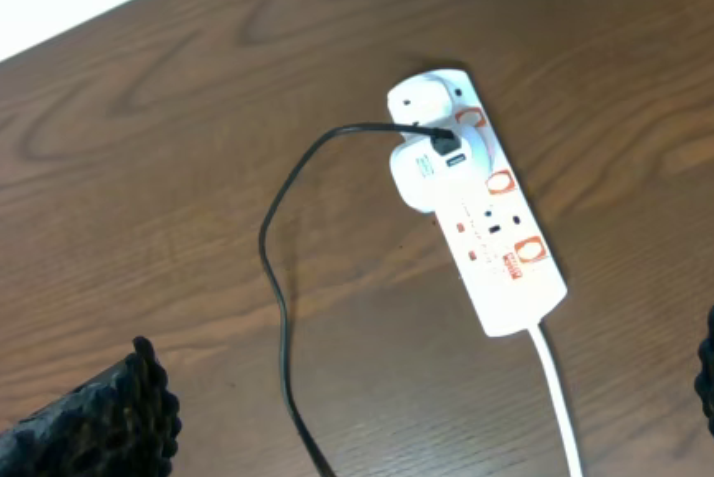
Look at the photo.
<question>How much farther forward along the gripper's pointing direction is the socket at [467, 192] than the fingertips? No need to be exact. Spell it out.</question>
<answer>twenty-nine centimetres</answer>
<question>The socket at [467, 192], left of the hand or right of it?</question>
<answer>right</answer>
